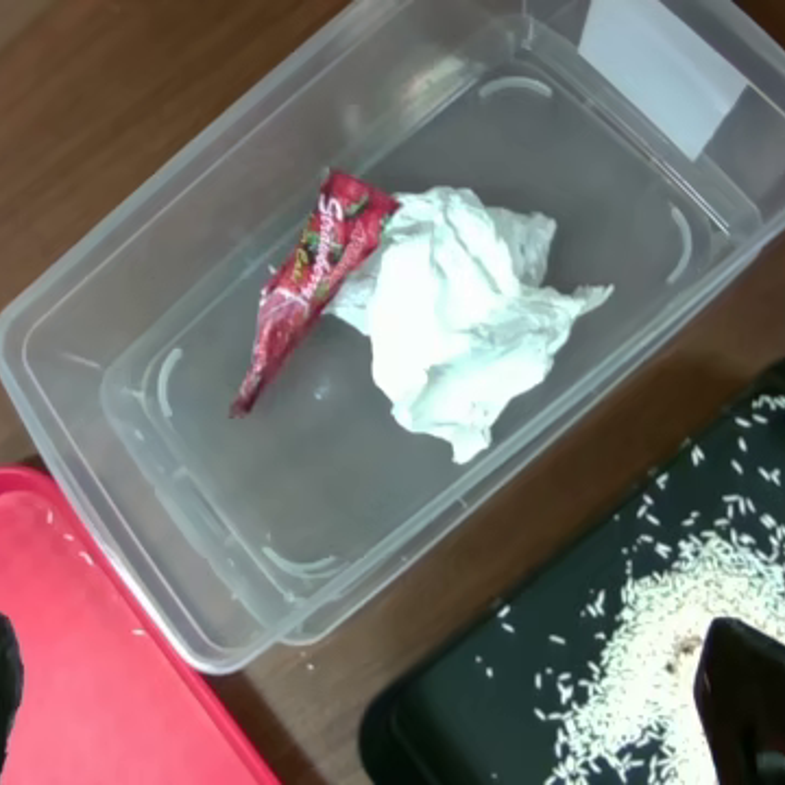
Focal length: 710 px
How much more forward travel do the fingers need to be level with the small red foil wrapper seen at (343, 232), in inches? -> 11.2 inches
